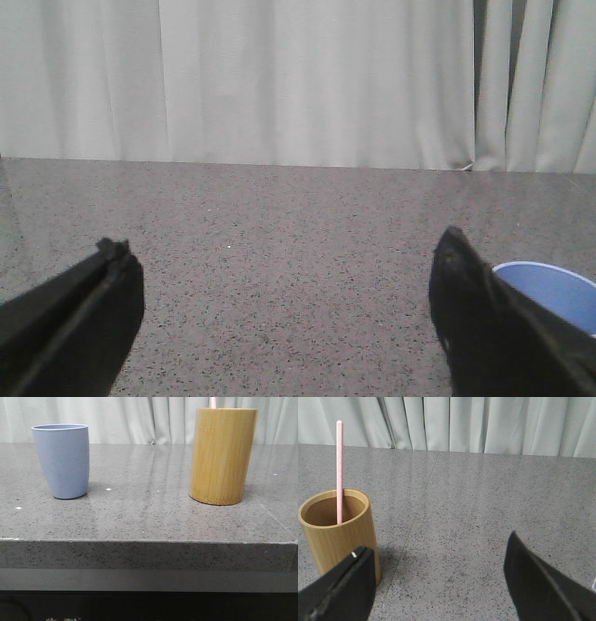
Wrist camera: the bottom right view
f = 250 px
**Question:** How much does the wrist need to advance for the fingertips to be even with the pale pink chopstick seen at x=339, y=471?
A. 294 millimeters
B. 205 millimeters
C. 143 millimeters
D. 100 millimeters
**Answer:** B

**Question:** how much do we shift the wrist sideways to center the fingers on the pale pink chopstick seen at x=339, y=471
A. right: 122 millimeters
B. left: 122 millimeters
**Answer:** B

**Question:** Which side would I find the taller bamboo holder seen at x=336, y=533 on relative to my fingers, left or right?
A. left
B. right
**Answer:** A

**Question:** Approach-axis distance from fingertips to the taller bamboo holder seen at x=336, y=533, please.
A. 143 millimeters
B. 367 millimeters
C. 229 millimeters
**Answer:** A

